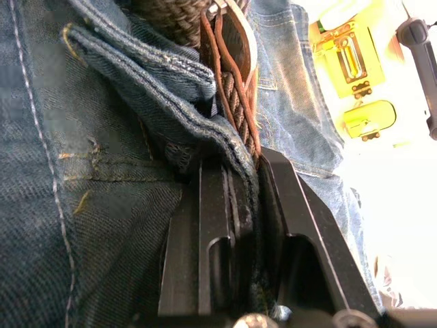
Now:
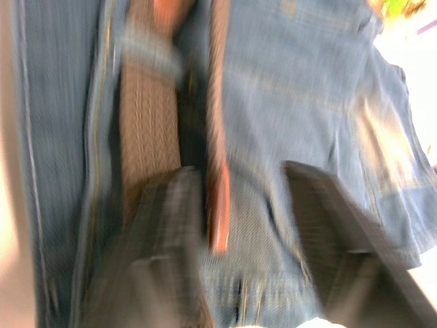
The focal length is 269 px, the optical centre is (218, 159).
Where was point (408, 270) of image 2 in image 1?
on the gripper
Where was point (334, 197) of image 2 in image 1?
on the gripper
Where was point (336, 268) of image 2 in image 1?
on the gripper
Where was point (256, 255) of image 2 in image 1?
out of view
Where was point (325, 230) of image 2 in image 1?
on the gripper
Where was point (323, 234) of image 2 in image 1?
on the gripper
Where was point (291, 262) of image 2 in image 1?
out of view
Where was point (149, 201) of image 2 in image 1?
on the gripper
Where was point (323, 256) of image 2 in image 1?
on the gripper
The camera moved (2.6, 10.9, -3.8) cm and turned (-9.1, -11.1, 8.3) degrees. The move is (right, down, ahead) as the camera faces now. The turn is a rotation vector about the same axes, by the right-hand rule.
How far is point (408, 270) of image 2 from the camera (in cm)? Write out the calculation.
Same point in image 1: it moves with the camera, so can't triangulate
Depth ≈ 5.5 cm
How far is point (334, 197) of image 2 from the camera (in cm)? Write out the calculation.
Same point in image 1: it moves with the camera, so can't triangulate
Depth ≈ 6.9 cm
